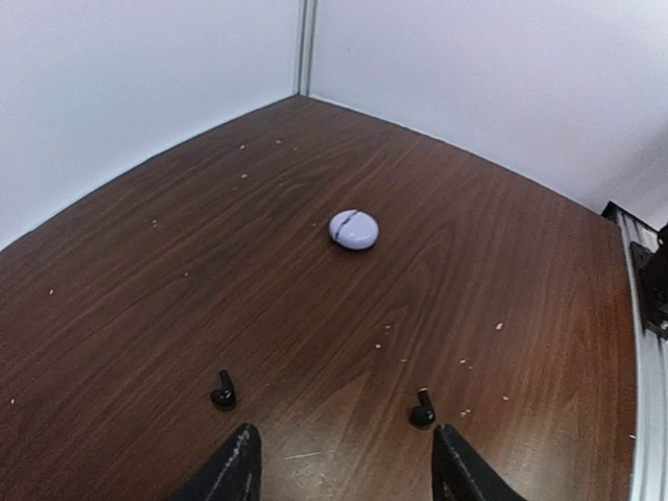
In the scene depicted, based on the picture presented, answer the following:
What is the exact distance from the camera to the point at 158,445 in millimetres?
202

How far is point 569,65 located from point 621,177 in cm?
22.8

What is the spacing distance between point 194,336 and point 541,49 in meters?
0.656

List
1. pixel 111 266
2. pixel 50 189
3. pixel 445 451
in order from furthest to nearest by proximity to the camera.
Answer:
pixel 50 189, pixel 111 266, pixel 445 451

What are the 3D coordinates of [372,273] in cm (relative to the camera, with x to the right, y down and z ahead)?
(2.9, 1.3, 34.6)

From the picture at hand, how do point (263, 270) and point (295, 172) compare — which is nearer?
point (263, 270)

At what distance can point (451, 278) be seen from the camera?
13.95 inches

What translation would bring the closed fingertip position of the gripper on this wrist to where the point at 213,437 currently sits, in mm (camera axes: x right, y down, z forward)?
(-92, 71, 122)

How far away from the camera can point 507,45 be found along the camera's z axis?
48.9 cm

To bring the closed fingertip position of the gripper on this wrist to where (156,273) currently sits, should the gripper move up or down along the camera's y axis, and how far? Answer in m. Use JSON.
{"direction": "up", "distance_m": 0.040}

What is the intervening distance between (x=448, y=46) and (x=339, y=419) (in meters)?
0.627

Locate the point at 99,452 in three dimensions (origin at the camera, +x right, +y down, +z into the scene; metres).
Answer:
(-0.176, 0.139, 0.187)

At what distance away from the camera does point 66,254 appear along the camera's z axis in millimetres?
313

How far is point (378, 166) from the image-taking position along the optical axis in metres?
0.502

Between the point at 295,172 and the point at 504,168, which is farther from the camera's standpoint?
the point at 504,168

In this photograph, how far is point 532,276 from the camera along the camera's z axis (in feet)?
1.216

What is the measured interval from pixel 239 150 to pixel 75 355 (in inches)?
14.47

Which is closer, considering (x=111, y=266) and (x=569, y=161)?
(x=111, y=266)

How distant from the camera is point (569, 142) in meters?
0.526

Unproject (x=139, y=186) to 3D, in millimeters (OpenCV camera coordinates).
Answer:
(-274, -101, 413)

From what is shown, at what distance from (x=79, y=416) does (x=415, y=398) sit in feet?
0.873

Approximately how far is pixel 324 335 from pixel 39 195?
0.420 metres

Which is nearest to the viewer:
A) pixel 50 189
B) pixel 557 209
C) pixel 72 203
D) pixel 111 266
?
pixel 111 266

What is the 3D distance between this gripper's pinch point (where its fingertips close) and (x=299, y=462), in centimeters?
14.8

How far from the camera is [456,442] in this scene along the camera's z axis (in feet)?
0.259

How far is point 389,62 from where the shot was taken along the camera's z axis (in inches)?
24.55

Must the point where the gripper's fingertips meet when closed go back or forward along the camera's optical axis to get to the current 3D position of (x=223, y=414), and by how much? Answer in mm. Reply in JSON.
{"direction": "forward", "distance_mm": 135}
